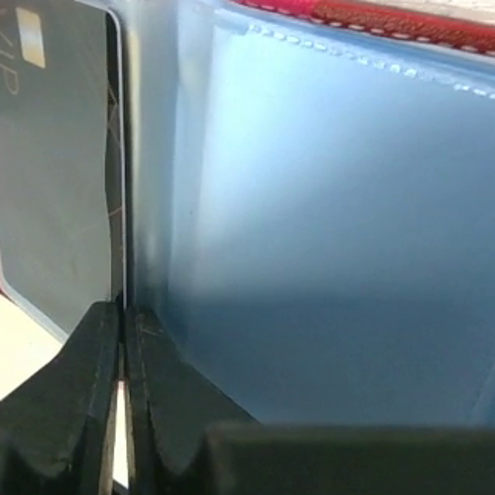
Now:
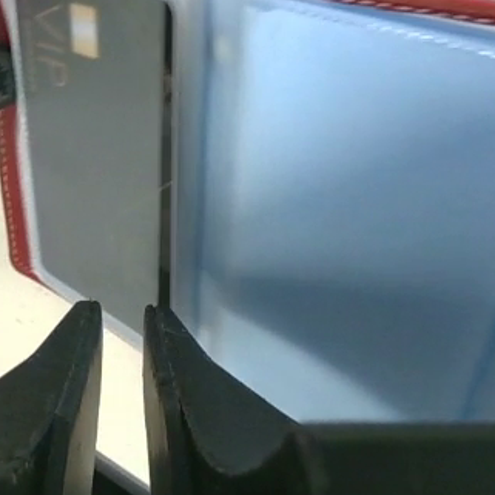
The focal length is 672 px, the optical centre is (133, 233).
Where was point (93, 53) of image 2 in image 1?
[41, 61]
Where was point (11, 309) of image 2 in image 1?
out of view
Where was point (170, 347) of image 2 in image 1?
on the gripper
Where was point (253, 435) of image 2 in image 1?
on the gripper
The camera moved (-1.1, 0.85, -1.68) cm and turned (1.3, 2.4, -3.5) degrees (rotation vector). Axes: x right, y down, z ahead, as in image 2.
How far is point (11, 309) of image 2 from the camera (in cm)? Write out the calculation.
In image 1: out of view, so can't triangulate
Depth ~ 25.3 cm
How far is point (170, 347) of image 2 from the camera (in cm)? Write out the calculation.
In image 1: it moves with the camera, so can't triangulate
Depth ~ 11.2 cm
